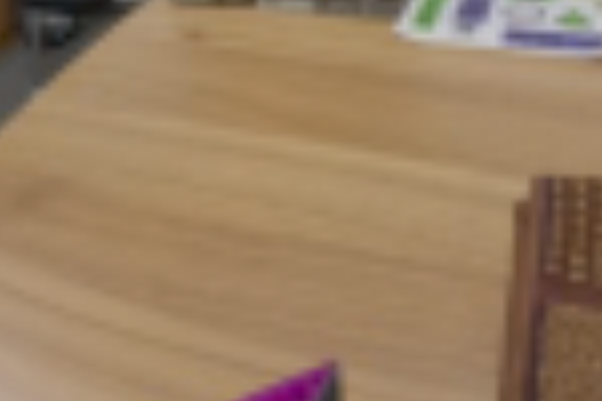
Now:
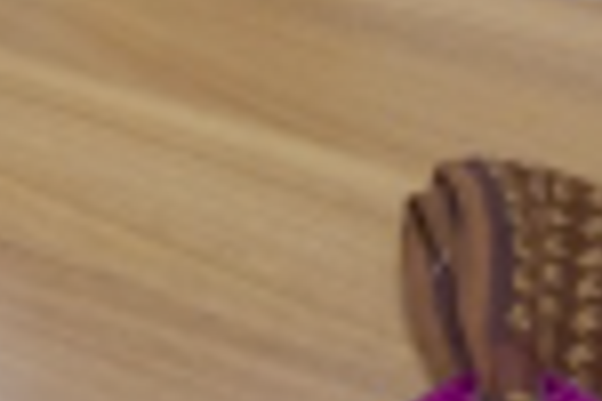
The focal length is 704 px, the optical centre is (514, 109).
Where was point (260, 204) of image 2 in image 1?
[387, 193]
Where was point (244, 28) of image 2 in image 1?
[357, 97]
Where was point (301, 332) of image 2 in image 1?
[419, 254]
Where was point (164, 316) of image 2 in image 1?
[337, 254]
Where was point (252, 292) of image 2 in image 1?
[389, 237]
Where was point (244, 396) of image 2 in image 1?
[390, 287]
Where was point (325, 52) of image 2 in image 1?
[413, 108]
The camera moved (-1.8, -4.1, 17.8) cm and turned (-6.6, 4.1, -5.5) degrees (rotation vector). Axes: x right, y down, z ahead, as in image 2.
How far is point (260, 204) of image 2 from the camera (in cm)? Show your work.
In image 1: (387, 193)
Lens distortion: too large to triangulate
Depth ≈ 24.2 cm
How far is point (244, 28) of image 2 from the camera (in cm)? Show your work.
In image 1: (357, 97)
Lens distortion: too large to triangulate
Depth ≈ 31.7 cm
